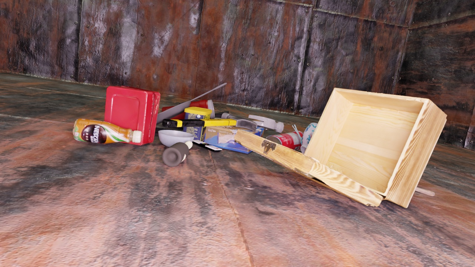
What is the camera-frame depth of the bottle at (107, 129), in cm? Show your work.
Opposite edges: (73, 128), (142, 137)
Physical size across the line of sight ≈ 18.3 cm
Size in the image = √((142 - 73)² + (137 - 128)²) = 70 px
Focal length ≈ 340 px
Depth = focal length · physical size / size in the image = 340 · 18.3 / 70 = 88.9 cm
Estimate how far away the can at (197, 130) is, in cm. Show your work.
Opposite edges: (197, 107), (197, 139)
Physical size across the line of sight ≈ 11.3 cm
Size in the image = 139 - 107 = 32 px
Depth = focal length · physical size / size in the image = 340 · 11.3 / 32 = 120.1 cm
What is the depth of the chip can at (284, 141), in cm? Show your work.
Opposite edges: (265, 138), (301, 138)
Physical size across the line of sight ≈ 12.5 cm
Size in the image = 301 - 265 = 36 px
Depth = focal length · physical size / size in the image = 340 · 12.5 / 36 = 118.1 cm
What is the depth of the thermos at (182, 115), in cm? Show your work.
Opposite edges: (162, 110), (214, 108)
Physical size across the line of sight ≈ 21.0 cm
Size in the image = √((214 - 162)² + (110 - 108)²) = 52 px
Depth = focal length · physical size / size in the image = 340 · 21.0 / 52 = 137.3 cm
